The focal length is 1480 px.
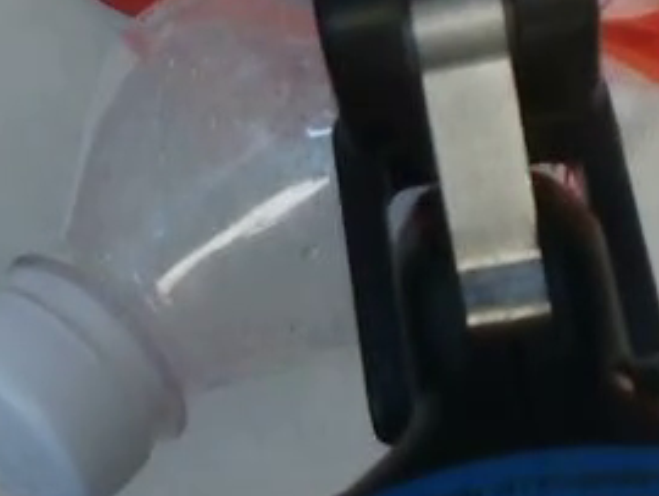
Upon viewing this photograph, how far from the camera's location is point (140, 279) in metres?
0.229

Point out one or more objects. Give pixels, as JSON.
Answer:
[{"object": "bottle", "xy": [223, 206]}]

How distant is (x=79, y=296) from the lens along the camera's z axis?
22.9cm

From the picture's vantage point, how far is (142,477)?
56.2 centimetres

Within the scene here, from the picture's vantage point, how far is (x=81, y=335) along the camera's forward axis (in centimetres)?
22.9

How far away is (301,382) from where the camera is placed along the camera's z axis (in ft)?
1.725
